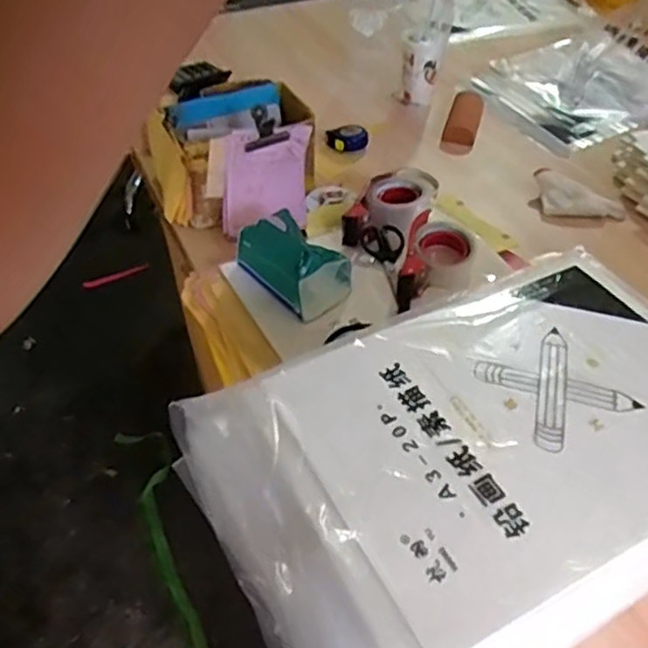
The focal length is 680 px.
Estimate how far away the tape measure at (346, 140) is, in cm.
126.8
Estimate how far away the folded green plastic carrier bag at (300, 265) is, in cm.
95.1
